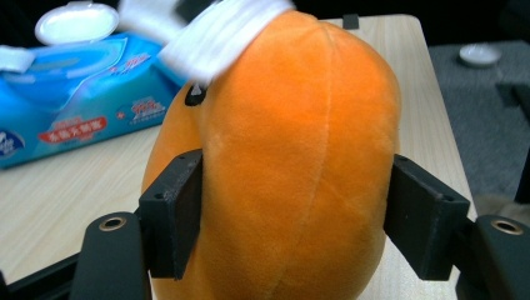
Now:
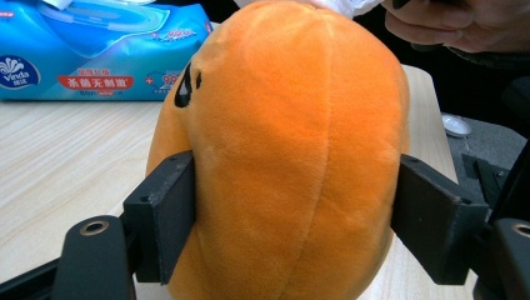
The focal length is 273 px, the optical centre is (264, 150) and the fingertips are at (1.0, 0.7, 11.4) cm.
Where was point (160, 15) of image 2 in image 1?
[119, 45]
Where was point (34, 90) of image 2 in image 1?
[24, 152]
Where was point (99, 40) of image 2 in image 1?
[62, 92]
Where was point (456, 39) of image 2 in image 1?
out of view
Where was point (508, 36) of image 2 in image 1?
out of view
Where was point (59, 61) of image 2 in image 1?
[34, 122]
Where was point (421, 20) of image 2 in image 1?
out of view
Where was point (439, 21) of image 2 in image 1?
out of view
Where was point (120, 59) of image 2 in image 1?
[87, 103]
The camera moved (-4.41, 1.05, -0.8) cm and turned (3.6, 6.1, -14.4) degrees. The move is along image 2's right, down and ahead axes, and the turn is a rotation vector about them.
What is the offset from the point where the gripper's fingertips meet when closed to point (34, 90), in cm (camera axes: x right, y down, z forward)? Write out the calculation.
In image 1: (24, 152)
Lens distortion: small
Without the rotation = (24, 152) rotated by (-3.6, -6.1, 14.4) degrees = (-26, 100)
Disparity in x = -26 - 34 = -60 px
Pixels from centre = -26 - 264 = -290 px
Depth = (focal length · move right - pixels from centre · move ahead) / disparity = (273 · (-4.41) - (-290) · (-0.8)) / (-60) = (-1203.93 - 232) / (-60) = -1435.93 / (-60) = 23.9 cm
Right of the camera ≈ -20.5 cm
Down from the camera ≈ -5.3 cm
Offset = (right, down, depth) - fingertips = (-20.5, -5.3, 23.9) - (1.0, 0.7, 11.4) = (-21.5, -6.0, 12.5) cm
Between the fingers? no
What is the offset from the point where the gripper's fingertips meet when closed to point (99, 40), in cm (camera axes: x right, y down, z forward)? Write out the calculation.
In image 1: (62, 92)
Lens distortion: small
Without the rotation = (62, 92) rotated by (-3.6, -6.1, 14.4) degrees = (39, 50)
Disparity in x = 39 - 99 = -60 px
Pixels from centre = 39 - 264 = -225 px
Depth = (focal length · move right - pixels from centre · move ahead) / disparity = (273 · (-4.41) - (-225) · (-0.8)) / (-60) = (-1203.93 - 180) / (-60) = -1383.93 / (-60) = 23.1 cm
Right of the camera ≈ -14.2 cm
Down from the camera ≈ -9.4 cm
Offset = (right, down, depth) - fingertips = (-14.2, -9.4, 23.1) - (1.0, 0.7, 11.4) = (-15.2, -10.1, 11.7) cm
Between the fingers? no
